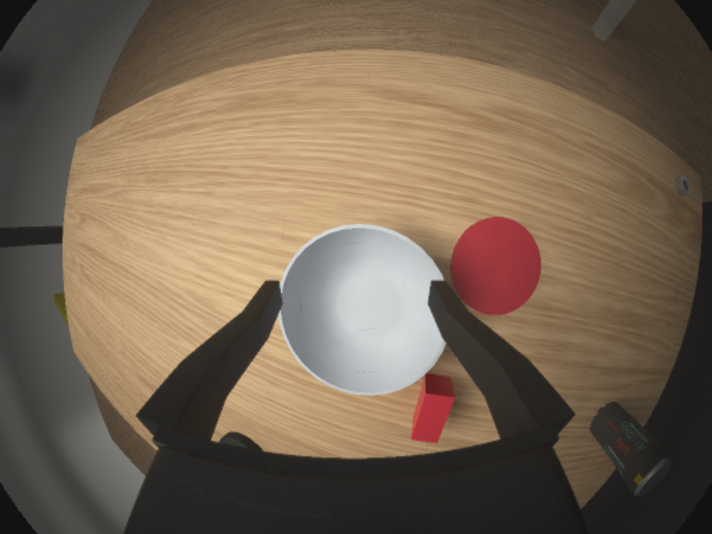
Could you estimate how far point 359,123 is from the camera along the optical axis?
23.4 centimetres

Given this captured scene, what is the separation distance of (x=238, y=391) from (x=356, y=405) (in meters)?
0.169

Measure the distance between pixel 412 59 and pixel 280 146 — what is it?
17.8cm

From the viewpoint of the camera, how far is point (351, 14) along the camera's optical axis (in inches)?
38.58

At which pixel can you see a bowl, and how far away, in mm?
(360, 309), 246 mm

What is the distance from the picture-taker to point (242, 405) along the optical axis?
12.00 inches

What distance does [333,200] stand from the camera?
0.248m

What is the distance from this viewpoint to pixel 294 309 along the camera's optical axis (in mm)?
235

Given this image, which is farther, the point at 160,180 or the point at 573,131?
the point at 160,180

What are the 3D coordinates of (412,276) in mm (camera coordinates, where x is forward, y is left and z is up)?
(221, -49, -8)

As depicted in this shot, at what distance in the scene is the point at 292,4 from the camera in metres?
1.052

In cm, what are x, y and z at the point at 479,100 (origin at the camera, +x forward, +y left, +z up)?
(20.2, -12.4, 16.7)

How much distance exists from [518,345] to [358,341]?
163 mm

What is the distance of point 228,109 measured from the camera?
27.2cm

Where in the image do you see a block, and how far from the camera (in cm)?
[433,408], 20.1 cm

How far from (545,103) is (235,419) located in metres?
0.569

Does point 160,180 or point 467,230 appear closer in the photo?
point 467,230

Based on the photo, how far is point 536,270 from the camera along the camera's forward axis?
7.96 inches

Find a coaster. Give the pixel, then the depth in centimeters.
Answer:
[495, 266], 21.2 centimeters

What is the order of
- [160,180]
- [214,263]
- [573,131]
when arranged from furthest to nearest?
[160,180]
[214,263]
[573,131]
